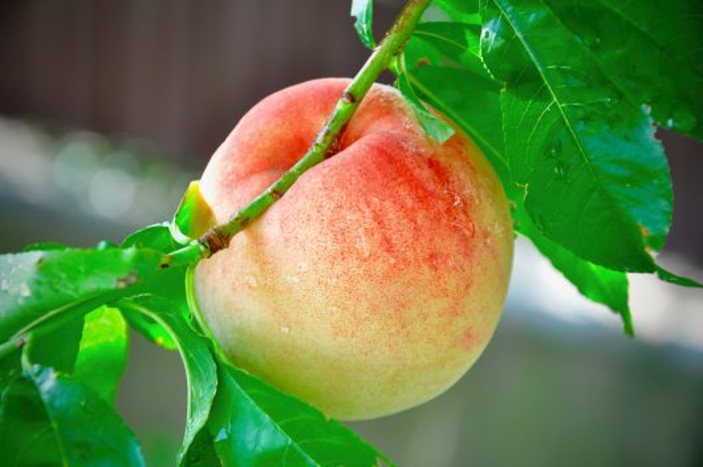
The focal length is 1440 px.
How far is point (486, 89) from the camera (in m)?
0.321
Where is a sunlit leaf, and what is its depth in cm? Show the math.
Position in the image: (585, 275)
Edges: (517, 220), (633, 328)
Span in pixels = sqrt((633 - 517)**2 + (328 - 220)**2) = 158 px
True span ~ 3.6 cm
Distance = focal length * true span / span in pixels = 1440 * 3.6 / 158 = 32.8 cm
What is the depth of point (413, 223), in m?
0.288
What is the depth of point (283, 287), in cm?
28.6
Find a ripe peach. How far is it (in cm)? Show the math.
Position in the image: (354, 254)
Edges: (285, 89), (418, 402)
Span in pixels = sqrt((418 - 285)**2 + (402 - 89)**2) = 340 px
True span ~ 6.9 cm
Distance = focal length * true span / span in pixels = 1440 * 6.9 / 340 = 29.2 cm
